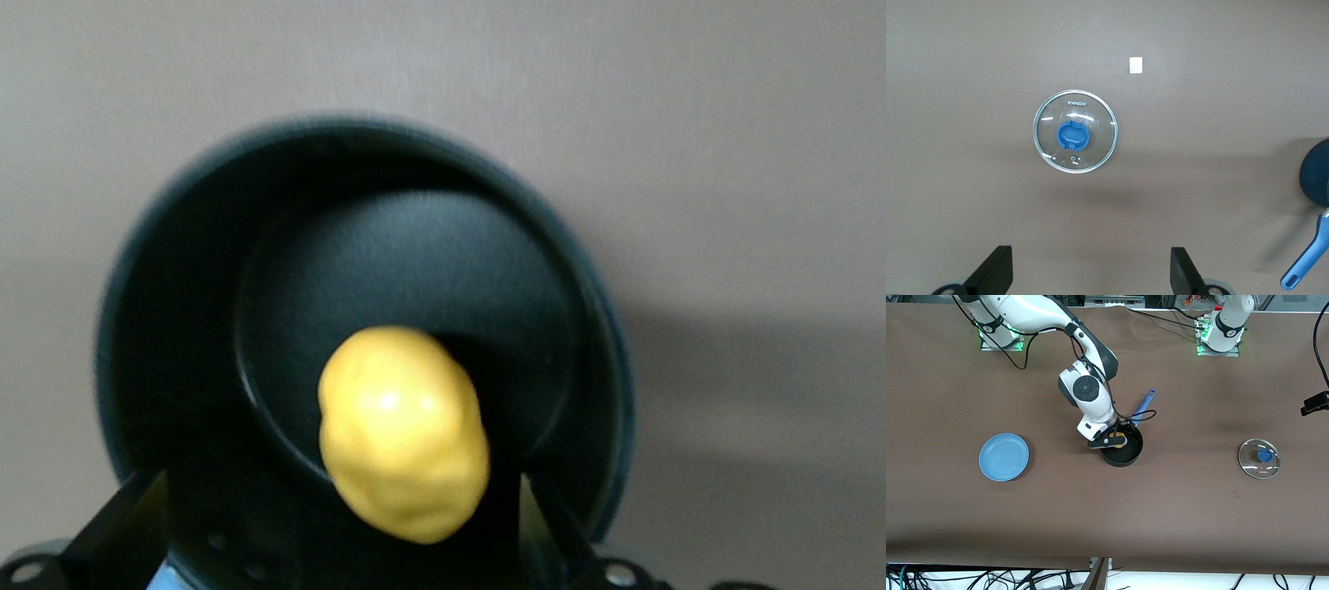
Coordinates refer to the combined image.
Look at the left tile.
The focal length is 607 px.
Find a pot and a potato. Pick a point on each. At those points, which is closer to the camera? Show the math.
Pot: pixel (402, 267), depth: about 25.1 cm
Potato: pixel (402, 431), depth: about 20.8 cm
Comparison: 20.8 < 25.1
Closer to the camera: potato
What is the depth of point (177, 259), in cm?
22.2
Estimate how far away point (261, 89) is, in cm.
27.3
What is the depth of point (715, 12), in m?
0.225
